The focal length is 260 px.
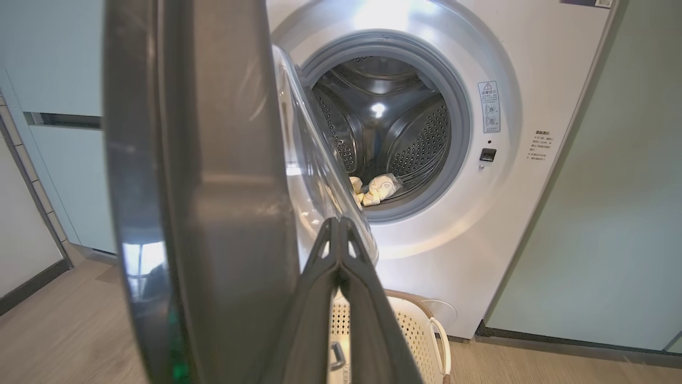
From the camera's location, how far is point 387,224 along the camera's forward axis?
53.7 cm

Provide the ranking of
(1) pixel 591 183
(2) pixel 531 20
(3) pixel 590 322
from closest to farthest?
(2) pixel 531 20
(1) pixel 591 183
(3) pixel 590 322

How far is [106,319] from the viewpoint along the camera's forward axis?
681mm

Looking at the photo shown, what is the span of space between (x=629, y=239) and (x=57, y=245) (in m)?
1.475

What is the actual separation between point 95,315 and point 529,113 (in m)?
1.102

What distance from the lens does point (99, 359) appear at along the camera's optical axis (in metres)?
0.584

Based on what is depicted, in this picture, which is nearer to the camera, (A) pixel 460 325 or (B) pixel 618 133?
(B) pixel 618 133

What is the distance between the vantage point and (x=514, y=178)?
0.421 metres

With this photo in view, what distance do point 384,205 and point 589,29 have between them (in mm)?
408

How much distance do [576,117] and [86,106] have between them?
955 mm

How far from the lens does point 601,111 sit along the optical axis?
354mm

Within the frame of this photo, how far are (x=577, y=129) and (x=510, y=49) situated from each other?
15.8 cm

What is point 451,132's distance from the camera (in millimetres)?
427

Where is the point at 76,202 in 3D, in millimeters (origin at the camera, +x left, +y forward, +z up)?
(735, 700, -43)

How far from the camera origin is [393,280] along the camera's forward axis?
22.73 inches

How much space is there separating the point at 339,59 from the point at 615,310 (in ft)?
2.413

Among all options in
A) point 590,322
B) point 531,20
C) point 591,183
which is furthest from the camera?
point 590,322

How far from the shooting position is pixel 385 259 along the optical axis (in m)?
0.557

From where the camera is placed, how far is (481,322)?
607 mm

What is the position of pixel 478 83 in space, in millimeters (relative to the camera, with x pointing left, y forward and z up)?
(-205, 383, 153)

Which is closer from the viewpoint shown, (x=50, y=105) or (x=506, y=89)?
(x=506, y=89)

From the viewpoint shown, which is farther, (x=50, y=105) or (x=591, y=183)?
(x=50, y=105)

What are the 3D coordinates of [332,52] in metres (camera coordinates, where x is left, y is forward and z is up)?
(0.012, 0.404, 0.208)
